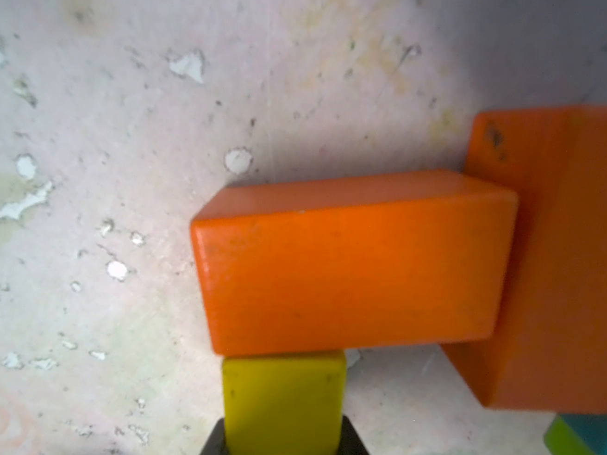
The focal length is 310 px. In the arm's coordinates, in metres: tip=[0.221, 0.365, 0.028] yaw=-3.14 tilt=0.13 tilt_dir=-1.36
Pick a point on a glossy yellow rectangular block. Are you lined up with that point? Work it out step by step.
Glossy yellow rectangular block: at (283, 392)
Spot straight below the gripper: (273, 425)
Error right in the image: about 0.003 m
Error up in the image: about 0.026 m
Image right, in the arm's axes = (cos(yaw), sin(yaw)) = (cos(-3.14), sin(-3.14)) = (-1.000, -0.002)
Image up, in the arm's axes = (-sin(yaw), cos(yaw)) = (0.002, -1.000)
Move = error right * image right + error up * image up = 0.003 * (-1.000, -0.002) + 0.026 * (0.002, -1.000) = (-0.003, -0.026) m
Goal = tip + move = (0.221, 0.365) + (-0.003, -0.026) = (0.218, 0.339) m
Length of the move = sqrt((-0.003)^2 + (-0.026)^2) = 0.026 m
Lined up (within 0.02 m)? 0.026 >= 0.02, so no
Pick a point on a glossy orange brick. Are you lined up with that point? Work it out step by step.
Glossy orange brick: at (350, 260)
Spot straight below the gripper: (273, 425)
Error right in the image: about 0.015 m
Error up in the image: about 0.057 m
Image right, in the arm's axes = (cos(yaw), sin(yaw)) = (cos(-3.14), sin(-3.14)) = (-1.000, -0.002)
Image up, in the arm's axes = (-sin(yaw), cos(yaw)) = (0.002, -1.000)
Move = error right * image right + error up * image up = 0.015 * (-1.000, -0.002) + 0.057 * (0.002, -1.000) = (-0.015, -0.057) m
Goal = tip + move = (0.221, 0.365) + (-0.015, -0.057) = (0.206, 0.308) m
Length of the move = sqrt((-0.015)^2 + (-0.057)^2) = 0.059 m
Lined up (within 0.02 m)? 0.059 >= 0.02, so no
